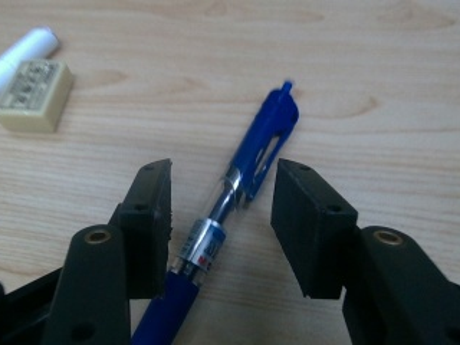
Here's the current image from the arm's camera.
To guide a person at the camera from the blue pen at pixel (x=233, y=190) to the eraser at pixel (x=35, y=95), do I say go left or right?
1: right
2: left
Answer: 2
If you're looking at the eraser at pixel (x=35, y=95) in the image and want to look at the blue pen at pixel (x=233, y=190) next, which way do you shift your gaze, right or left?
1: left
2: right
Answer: 2
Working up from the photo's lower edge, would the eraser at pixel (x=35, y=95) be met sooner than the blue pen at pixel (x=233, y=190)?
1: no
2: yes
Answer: 1
